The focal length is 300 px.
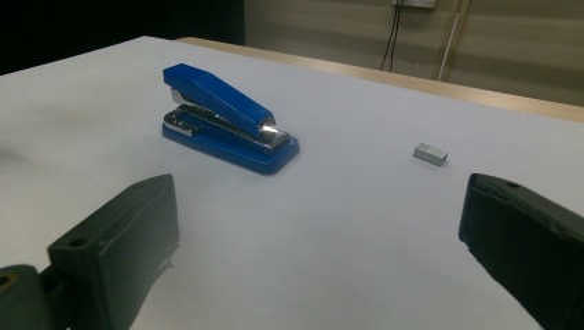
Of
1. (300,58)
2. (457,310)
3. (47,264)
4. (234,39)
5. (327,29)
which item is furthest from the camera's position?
(327,29)

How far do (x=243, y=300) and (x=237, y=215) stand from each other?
6.1 cm

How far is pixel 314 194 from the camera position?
0.719 ft

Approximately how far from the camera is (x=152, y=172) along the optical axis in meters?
0.243

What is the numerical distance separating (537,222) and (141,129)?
31.4 cm

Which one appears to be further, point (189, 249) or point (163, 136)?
point (163, 136)

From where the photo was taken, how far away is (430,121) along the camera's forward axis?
30.0 cm

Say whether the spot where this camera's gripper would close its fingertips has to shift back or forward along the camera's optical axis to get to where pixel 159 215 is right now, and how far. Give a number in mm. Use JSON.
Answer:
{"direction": "back", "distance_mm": 33}

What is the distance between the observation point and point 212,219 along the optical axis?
20.2 cm

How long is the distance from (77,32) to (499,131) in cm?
100.9

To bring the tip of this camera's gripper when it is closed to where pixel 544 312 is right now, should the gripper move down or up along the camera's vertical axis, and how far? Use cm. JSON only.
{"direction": "down", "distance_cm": 2.6}

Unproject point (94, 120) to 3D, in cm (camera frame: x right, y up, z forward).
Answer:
(-21.0, 4.7, 31.6)

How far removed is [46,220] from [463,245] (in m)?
0.274

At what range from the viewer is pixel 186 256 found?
179 mm

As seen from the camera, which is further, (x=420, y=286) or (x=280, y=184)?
(x=280, y=184)

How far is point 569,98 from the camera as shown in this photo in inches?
46.22

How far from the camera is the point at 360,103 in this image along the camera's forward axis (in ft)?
1.092

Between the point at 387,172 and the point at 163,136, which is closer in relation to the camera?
the point at 387,172

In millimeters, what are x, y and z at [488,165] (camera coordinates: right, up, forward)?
(159, -1, 241)

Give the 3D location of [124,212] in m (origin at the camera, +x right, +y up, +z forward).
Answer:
(-0.038, -0.011, 0.068)

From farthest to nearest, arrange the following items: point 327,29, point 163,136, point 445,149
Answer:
point 327,29, point 163,136, point 445,149

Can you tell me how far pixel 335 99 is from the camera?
1.123 feet

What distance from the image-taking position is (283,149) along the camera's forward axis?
0.247 metres

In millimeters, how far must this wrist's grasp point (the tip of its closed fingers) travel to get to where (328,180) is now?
120

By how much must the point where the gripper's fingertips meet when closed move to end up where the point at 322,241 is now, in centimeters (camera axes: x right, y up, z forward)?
(1.1, -4.1, 7.3)

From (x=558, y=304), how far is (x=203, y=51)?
0.525 metres
